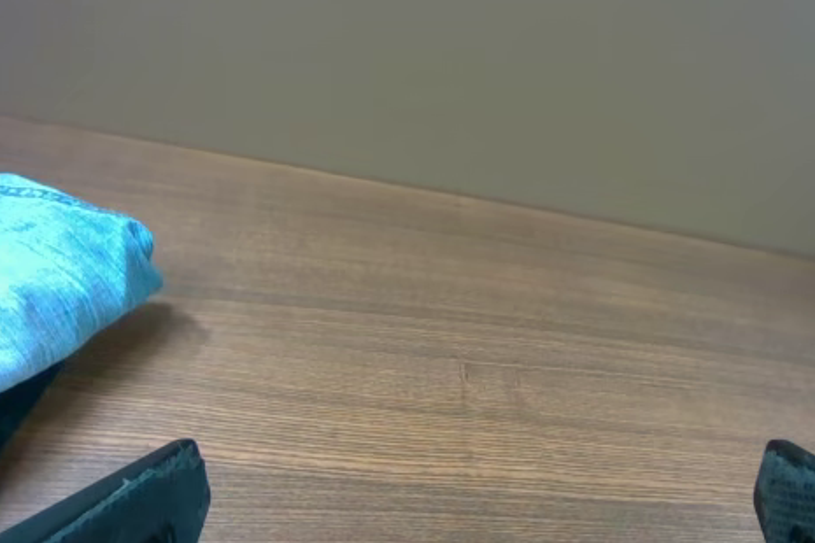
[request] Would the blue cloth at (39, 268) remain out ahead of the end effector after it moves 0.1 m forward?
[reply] yes
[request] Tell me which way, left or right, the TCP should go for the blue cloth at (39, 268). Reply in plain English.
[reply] Confirmed: left.
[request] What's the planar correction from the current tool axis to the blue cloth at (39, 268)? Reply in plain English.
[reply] Move the gripper 0.214 m to the left and 0.047 m down.
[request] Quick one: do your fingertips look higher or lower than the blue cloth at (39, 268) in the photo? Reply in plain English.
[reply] In the photo, the fingertips appear lower than the blue cloth at (39, 268).
